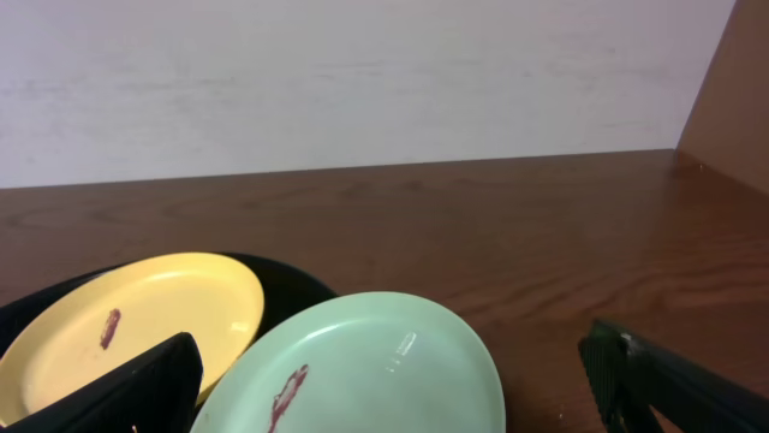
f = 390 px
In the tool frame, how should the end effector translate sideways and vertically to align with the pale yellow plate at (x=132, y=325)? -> It's 20.9 centimeters to the left and 14.7 centimeters down in the gripper's frame.
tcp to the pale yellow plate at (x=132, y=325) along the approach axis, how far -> 18.2 centimeters from the fingertips.
